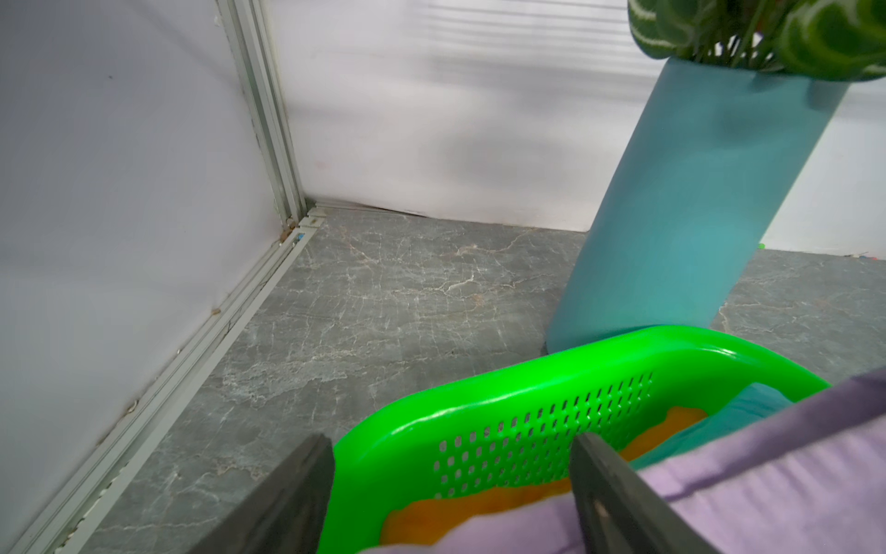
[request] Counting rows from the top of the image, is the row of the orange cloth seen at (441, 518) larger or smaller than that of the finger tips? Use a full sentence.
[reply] The row number is larger for the orange cloth seen at (441, 518).
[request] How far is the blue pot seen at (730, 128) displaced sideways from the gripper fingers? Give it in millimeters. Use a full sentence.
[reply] The TCP must translate sideways to align with the blue pot seen at (730, 128), by 126 mm to the right.
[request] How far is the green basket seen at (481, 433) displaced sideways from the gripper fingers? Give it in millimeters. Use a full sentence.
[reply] The TCP must translate sideways to align with the green basket seen at (481, 433), by 17 mm to the right.
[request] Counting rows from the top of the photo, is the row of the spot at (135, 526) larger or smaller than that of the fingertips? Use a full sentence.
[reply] The row number is larger for the spot at (135, 526).
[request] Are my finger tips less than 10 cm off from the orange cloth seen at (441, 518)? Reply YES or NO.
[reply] YES
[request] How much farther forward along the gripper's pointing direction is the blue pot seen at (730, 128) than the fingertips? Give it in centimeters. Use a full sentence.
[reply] Along the tool axis, the blue pot seen at (730, 128) sits beyond the tool tip by 8.7 cm.
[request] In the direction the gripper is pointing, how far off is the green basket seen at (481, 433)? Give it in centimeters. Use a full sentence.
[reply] Looking down the gripper's axis, the fingertips are behind the green basket seen at (481, 433) by 4.0 cm.
